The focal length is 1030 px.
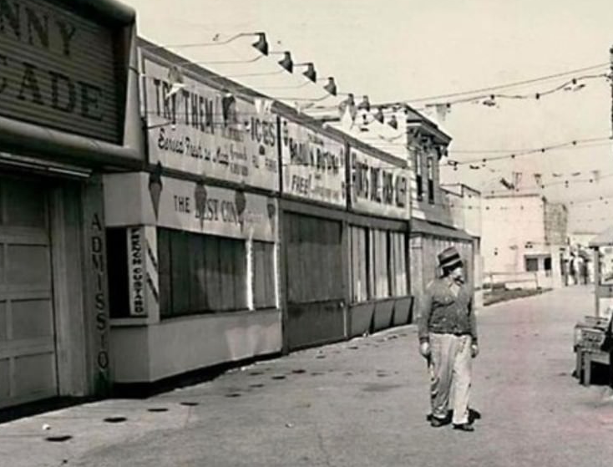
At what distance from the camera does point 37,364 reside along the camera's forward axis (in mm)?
13378

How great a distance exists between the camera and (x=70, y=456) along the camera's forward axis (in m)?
9.70

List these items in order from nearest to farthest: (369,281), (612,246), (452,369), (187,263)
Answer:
(452,369)
(187,263)
(369,281)
(612,246)

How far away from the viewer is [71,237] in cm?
1375

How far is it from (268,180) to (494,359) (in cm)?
547

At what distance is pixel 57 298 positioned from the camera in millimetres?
13744

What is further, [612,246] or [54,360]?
[612,246]

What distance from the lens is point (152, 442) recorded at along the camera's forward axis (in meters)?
10.5

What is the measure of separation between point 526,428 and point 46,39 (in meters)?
6.90

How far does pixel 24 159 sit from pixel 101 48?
2.31m

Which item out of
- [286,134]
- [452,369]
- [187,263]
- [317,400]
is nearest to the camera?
[452,369]

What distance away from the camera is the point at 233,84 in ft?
59.6

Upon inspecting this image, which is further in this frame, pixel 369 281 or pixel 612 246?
pixel 612 246

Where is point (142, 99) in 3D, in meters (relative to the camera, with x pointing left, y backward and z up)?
(2.28, -14.51, 1.86)

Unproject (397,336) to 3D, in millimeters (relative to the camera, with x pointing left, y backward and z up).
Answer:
(-2335, -26318, -2623)

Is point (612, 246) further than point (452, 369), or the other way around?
point (612, 246)

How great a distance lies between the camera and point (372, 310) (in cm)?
2763

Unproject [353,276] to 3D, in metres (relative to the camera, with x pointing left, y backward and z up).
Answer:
(-1.19, -26.01, -1.09)

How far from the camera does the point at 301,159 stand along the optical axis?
72.0 ft

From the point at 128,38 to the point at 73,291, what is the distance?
3.40 metres

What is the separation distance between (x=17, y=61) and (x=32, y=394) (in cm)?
441

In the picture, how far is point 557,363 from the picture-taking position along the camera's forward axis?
59.6 ft

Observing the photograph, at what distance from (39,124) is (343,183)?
46.7ft
